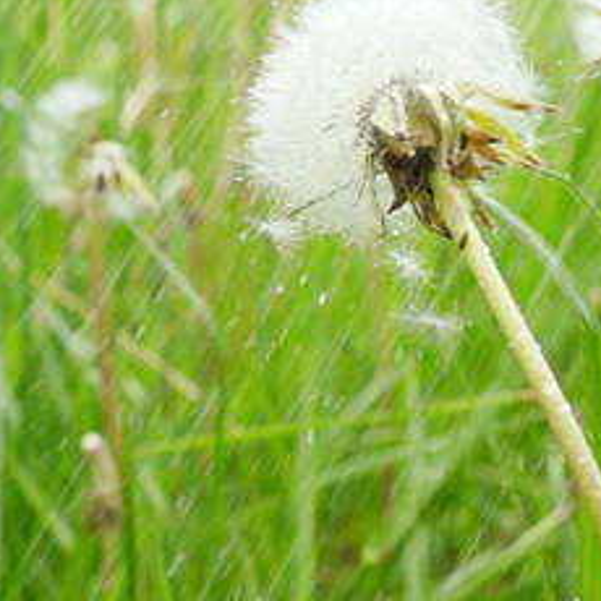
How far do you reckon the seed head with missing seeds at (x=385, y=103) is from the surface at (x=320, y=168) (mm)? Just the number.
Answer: 15
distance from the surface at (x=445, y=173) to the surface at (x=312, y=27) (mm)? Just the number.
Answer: 34
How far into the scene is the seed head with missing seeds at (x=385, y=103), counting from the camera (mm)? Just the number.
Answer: 268
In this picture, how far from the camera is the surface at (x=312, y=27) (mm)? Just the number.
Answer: 281
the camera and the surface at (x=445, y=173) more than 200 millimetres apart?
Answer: yes
